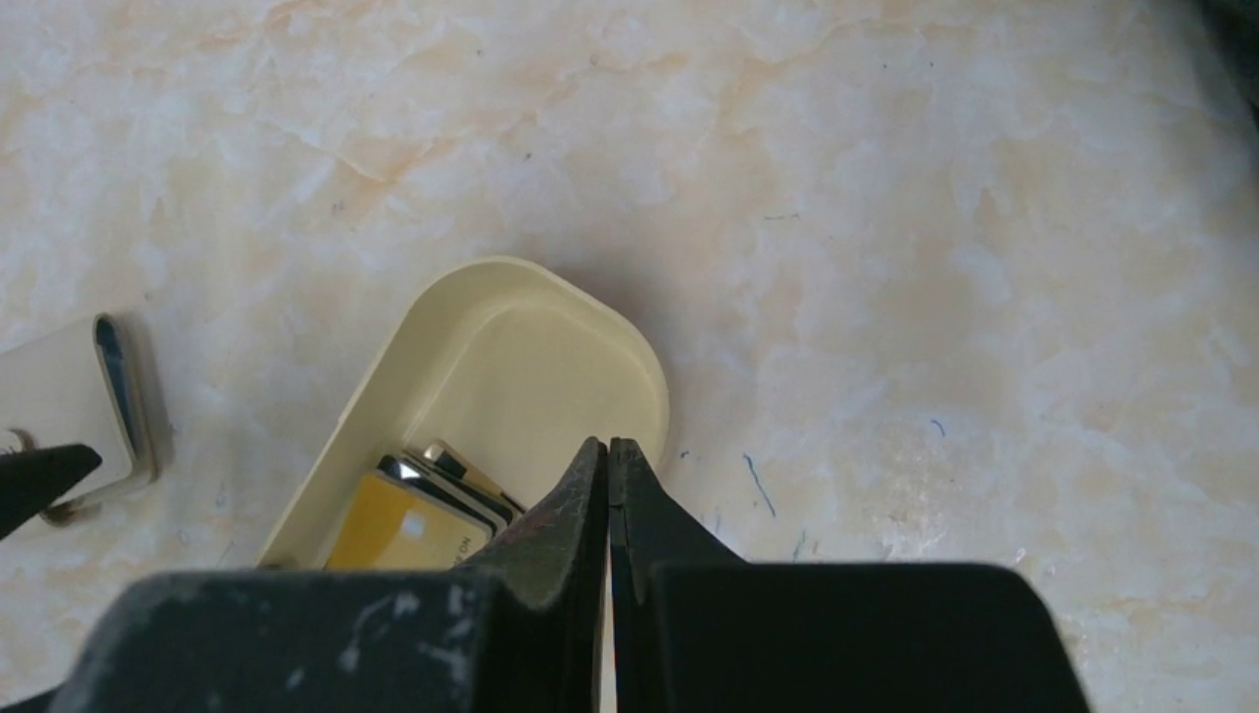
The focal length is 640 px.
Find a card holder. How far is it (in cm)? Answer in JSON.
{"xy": [72, 401], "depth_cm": 27.1}
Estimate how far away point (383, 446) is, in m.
0.247
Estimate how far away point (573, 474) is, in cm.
11.8
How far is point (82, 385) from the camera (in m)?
0.271
